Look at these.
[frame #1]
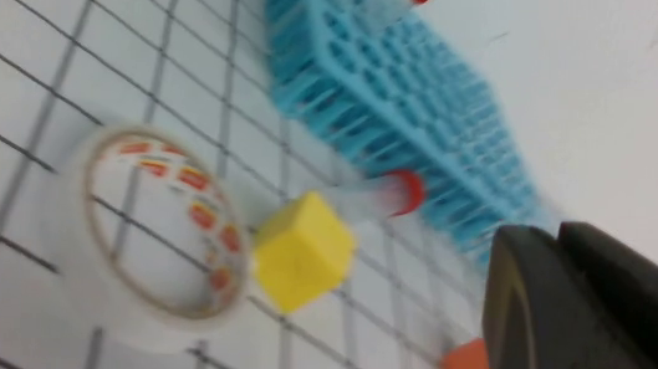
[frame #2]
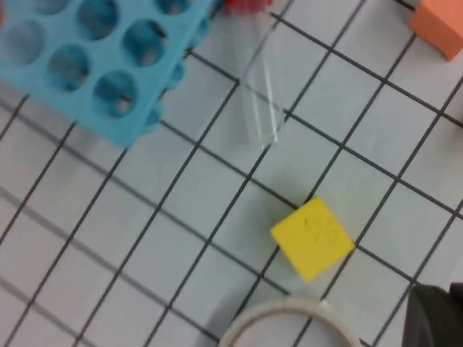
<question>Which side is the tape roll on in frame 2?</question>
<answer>right</answer>
